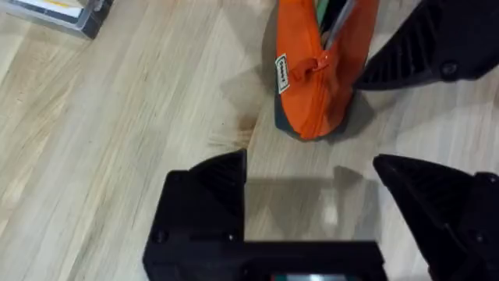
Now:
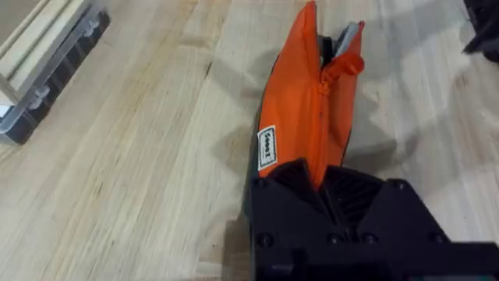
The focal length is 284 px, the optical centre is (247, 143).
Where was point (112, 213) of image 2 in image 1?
[155, 94]
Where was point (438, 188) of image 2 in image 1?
[425, 98]
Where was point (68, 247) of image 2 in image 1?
[127, 113]
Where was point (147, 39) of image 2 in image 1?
out of view
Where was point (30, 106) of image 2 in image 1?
[95, 8]
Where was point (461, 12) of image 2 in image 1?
out of view
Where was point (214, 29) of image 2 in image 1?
out of view
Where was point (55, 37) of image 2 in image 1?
out of view
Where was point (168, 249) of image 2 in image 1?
[192, 122]
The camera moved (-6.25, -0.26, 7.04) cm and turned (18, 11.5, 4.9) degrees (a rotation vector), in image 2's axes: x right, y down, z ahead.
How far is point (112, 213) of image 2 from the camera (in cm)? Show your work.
Match in image 1: (155, 94)
Lens distortion: small
Without the rotation = (155, 94) rotated by (-18, -11.5, -4.9) degrees = (86, 195)
Shift in x = 86 − 112 = -26 px
Pixels from centre = 86 − 247 = -161 px
Depth = (focal length × move right − pixels from centre × move ahead) ÷ shift = (284 × (-6.25) − (-161) × 7.04) ÷ (-26) = (-1775 − (-1133.44)) ÷ (-26) = -641.56 ÷ (-26) = 24.7 cm
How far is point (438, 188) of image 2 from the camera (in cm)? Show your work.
Match in image 1: (425, 98)
Lens distortion: small
Without the rotation = (425, 98) rotated by (-18, -11.5, -4.9) degrees = (352, 177)
Shift in x = 352 − 438 = -86 px
Pixels from centre = 352 − 247 = 105 px
Depth = (focal length × move right − pixels from centre × move ahead) ÷ shift = (284 × (-6.25) − 105 × 7.04) ÷ (-86) = (-1775 − 739.2) ÷ (-86) = -2514.2 ÷ (-86) = 29.2 cm
